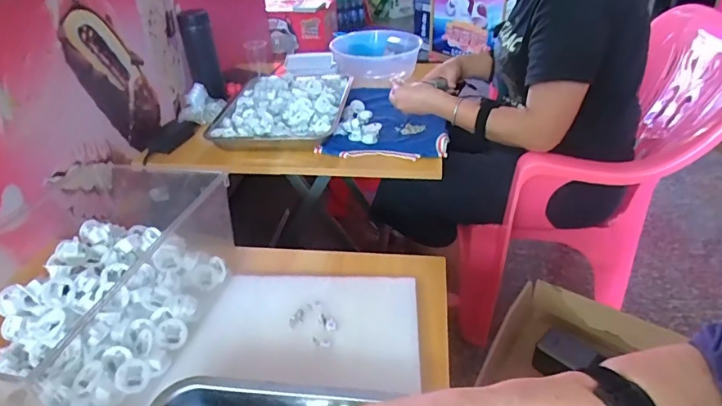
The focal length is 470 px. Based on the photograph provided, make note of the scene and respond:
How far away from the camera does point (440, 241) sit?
1.134 metres

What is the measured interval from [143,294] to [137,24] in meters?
0.625

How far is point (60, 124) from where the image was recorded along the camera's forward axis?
778 mm

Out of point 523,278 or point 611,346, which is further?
point 523,278

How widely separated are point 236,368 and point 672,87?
110.5 centimetres

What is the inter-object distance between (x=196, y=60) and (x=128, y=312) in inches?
29.10

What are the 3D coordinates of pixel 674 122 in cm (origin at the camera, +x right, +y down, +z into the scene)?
(69.0, -17.7, 103.7)

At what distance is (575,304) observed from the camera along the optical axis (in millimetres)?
805

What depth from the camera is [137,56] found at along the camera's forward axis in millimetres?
958

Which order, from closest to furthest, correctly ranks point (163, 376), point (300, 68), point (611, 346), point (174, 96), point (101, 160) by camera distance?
point (163, 376) → point (611, 346) → point (101, 160) → point (174, 96) → point (300, 68)

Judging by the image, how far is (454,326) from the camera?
4.085ft

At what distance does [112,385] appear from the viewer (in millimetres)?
497

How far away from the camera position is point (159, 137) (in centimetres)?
101.8

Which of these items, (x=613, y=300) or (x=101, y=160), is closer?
(x=101, y=160)

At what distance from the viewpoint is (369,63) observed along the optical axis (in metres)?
1.195

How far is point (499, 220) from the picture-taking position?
103.3 centimetres

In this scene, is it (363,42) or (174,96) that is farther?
(363,42)

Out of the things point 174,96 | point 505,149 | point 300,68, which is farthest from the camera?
point 300,68

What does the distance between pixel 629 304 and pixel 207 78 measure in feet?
4.123

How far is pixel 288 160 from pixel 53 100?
405mm

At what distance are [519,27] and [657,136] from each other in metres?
0.433

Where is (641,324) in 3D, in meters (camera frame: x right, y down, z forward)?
(0.441, 0.191, 0.743)

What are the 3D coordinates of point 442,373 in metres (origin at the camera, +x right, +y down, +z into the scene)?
(0.087, 0.181, 0.502)
